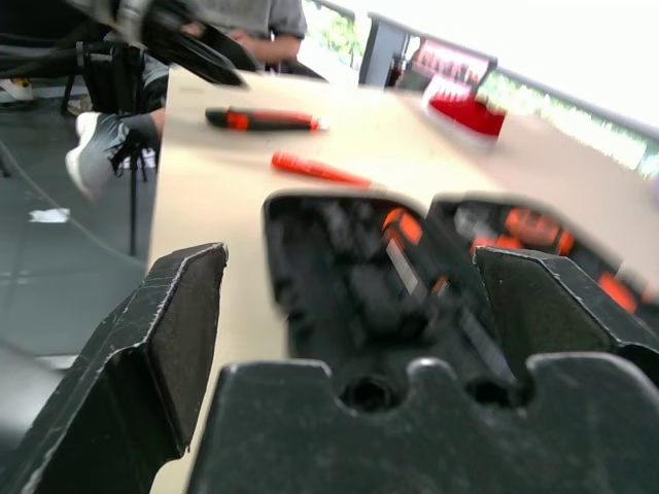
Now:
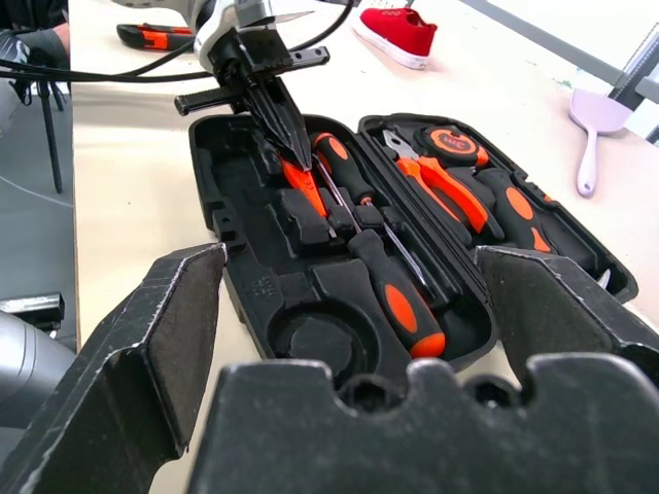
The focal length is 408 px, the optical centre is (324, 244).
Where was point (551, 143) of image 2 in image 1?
[641, 227]
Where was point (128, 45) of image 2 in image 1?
[213, 127]
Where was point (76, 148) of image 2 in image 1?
[155, 216]
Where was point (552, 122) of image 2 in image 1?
[639, 205]
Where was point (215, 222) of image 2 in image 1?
[285, 300]
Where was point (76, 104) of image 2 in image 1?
[161, 177]
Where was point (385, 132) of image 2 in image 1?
[460, 209]
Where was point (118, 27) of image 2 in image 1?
[207, 112]
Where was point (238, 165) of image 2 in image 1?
[308, 240]
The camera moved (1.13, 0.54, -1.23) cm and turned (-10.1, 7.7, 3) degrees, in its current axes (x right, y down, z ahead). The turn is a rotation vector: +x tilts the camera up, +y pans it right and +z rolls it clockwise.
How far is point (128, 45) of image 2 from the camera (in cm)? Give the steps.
Match in image 1: (213, 127)
Lens distortion: small
Without the rotation = (213, 127) rotated by (10.1, -7.7, -3) degrees = (132, 44)
Disparity in x = 132 - 128 = 4 px, too small to triangulate
Estimated depth ~ 43.2 cm
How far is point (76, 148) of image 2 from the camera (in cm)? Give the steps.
Match in image 1: (155, 216)
Lens distortion: small
Without the rotation = (155, 216) rotated by (10.1, -7.7, -3) degrees = (77, 149)
Disparity in x = 77 - 76 = 1 px, too small to triangulate
Estimated depth ~ 29.7 cm
